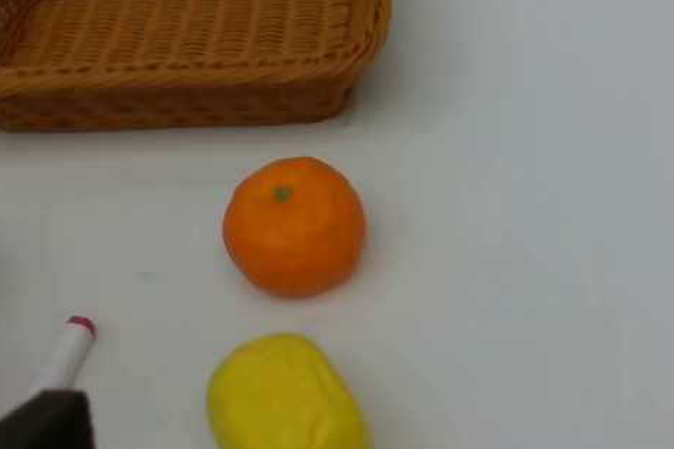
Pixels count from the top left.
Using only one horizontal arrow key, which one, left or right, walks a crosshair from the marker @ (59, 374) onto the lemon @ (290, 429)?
right
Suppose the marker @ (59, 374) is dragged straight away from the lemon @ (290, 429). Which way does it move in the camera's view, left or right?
left
